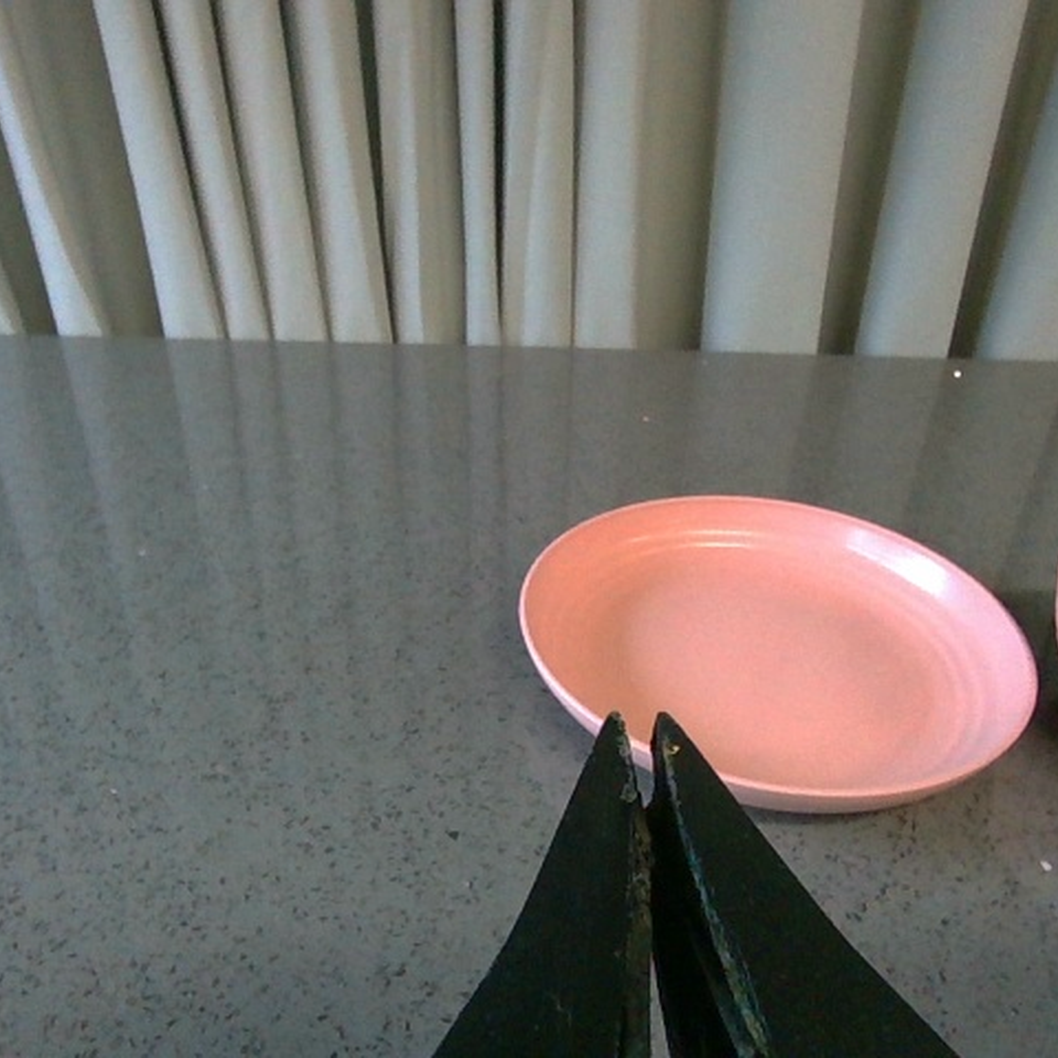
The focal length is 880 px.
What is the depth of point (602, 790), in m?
0.084
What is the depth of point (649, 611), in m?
0.385
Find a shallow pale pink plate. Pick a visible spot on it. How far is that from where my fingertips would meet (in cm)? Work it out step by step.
Where the fingertips would meet: pixel (619, 727), depth ≈ 10.2 cm
Shallow pale pink plate: pixel (838, 666), depth ≈ 35.4 cm
Ahead = object depth - fingertip depth = 35.4 - 10.2 = 25.2 cm
Right of the fingertips ≈ 11.1 cm
Down from the fingertips ≈ 2.9 cm
Straight-line distance = sqrt(ahead^2 + right^2 + down^2) = sqrt(25.2^2 + 11.1^2 + 2.9^2) = 27.7 cm
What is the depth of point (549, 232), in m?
0.681
